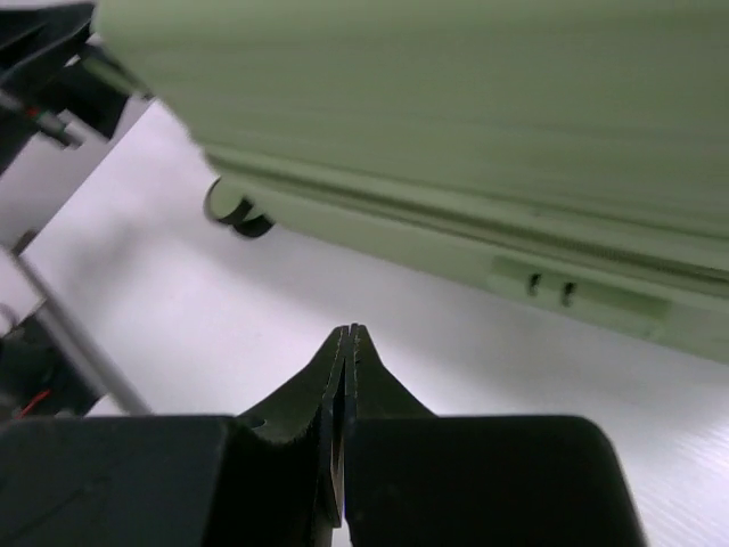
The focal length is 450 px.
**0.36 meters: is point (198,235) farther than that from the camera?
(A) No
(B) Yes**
(B)

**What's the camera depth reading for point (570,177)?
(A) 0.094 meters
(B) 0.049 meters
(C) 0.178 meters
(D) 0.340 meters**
(C)

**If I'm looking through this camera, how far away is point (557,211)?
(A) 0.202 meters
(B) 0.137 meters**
(A)

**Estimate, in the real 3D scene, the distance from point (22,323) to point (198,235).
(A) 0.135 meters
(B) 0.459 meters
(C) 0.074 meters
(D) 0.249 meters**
(D)

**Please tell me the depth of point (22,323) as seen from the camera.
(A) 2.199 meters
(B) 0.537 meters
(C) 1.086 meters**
(B)

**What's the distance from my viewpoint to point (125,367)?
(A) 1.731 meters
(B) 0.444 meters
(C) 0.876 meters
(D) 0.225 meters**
(B)

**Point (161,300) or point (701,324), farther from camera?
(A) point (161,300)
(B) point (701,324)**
(A)

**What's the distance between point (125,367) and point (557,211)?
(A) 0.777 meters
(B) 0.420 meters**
(B)

